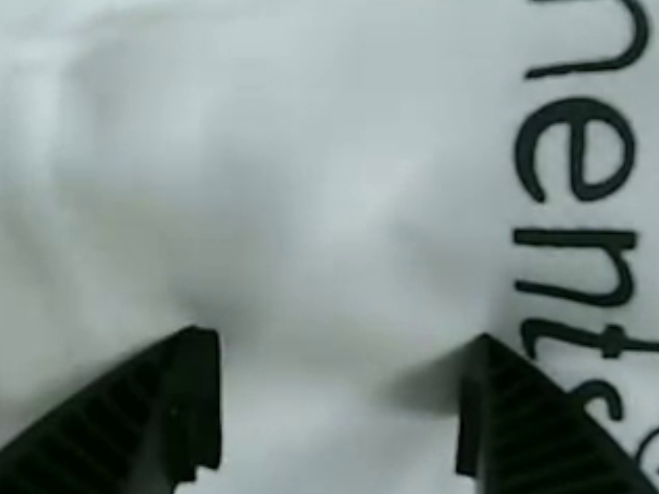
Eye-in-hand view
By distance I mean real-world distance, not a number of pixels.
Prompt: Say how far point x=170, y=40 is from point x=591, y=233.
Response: 5.9 cm

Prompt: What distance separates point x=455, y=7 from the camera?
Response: 11.8 cm

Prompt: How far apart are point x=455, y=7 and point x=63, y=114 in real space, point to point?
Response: 5.1 cm

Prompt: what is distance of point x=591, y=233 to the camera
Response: 12.3 cm

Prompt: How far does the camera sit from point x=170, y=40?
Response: 11.8 cm

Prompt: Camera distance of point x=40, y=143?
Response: 11.9 cm

